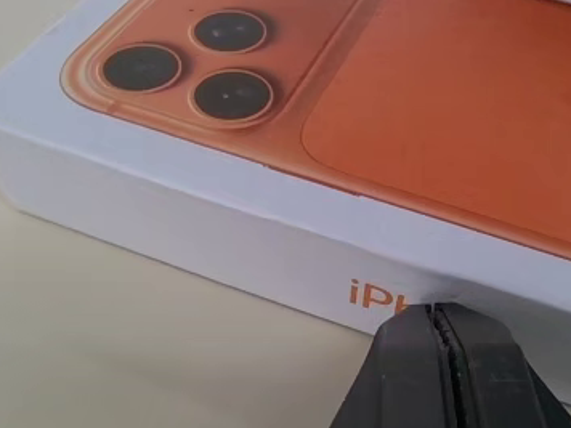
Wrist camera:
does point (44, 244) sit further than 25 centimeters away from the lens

no

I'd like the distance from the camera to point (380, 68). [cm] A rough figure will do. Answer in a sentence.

From the viewpoint of this photo, point (380, 68) is 12 centimeters away.

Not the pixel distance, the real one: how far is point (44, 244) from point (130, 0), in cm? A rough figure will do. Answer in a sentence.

Between point (44, 244) and point (130, 0), the distance is 5 centimeters.

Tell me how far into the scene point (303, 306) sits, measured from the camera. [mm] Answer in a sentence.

Along the camera's viewing axis, point (303, 306) is 112 millimeters out.

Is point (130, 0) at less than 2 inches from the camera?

no

